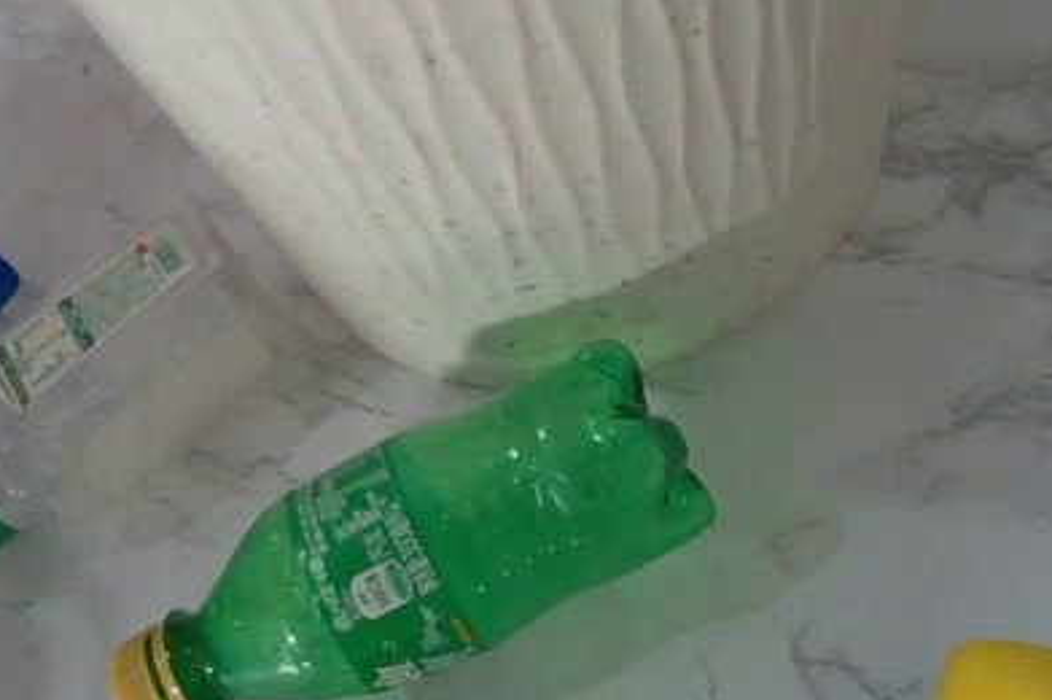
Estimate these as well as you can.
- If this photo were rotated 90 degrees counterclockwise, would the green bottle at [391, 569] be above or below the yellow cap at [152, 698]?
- Above.
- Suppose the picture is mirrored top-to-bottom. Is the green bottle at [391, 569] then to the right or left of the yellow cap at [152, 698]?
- Right.
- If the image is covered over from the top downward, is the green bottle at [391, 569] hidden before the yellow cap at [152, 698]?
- Yes.
